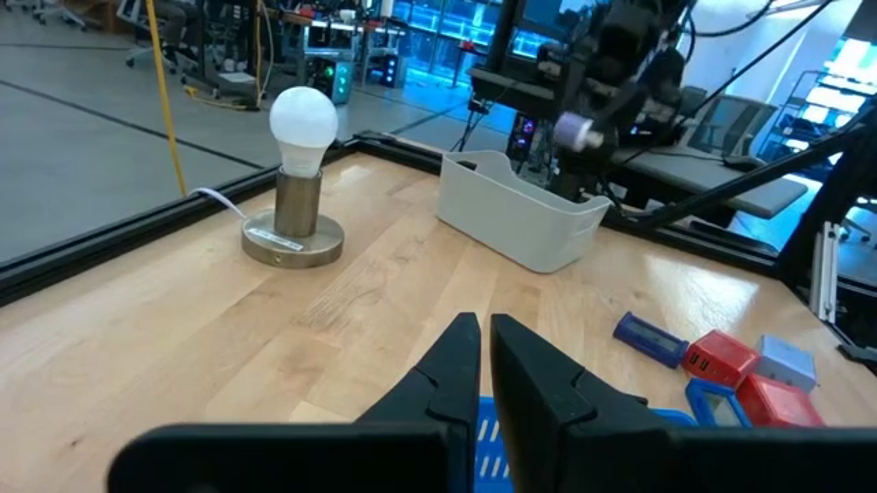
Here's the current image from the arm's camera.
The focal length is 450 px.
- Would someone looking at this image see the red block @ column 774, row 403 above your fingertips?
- No
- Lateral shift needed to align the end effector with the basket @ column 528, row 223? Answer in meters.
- Right 0.086 meters
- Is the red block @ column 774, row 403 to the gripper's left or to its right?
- Right
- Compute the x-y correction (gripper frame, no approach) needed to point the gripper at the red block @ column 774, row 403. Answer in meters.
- Right 0.251 meters; down 0.174 meters
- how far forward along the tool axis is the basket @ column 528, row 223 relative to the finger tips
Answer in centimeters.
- 38.9 centimeters
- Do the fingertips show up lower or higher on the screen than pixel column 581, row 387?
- Higher
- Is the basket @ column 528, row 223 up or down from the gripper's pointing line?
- Down
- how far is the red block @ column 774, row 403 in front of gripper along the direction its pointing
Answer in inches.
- 7.4 inches
